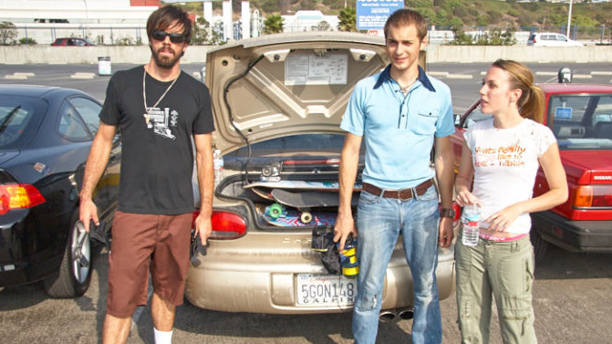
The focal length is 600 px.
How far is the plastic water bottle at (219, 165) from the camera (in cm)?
392.6
